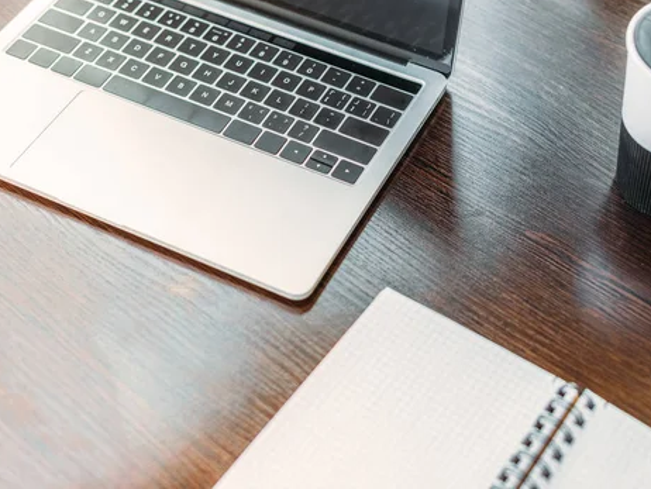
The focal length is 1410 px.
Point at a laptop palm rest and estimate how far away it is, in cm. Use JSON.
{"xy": [183, 190], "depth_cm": 94.9}
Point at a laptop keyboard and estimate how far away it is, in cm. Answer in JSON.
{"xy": [220, 76], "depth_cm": 100.2}
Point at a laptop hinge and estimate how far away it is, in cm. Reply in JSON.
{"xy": [286, 17], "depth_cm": 102.6}
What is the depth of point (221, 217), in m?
0.936
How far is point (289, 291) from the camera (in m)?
0.907
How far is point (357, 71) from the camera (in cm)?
99.7
